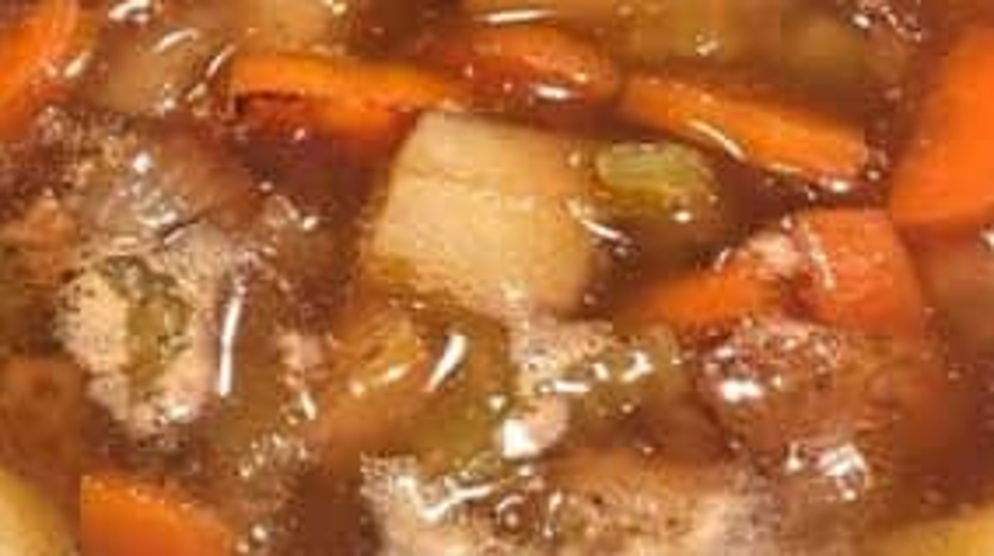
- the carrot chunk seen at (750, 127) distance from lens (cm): 53
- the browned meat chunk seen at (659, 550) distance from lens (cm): 50
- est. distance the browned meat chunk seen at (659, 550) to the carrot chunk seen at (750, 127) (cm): 6
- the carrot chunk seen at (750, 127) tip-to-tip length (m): 0.03
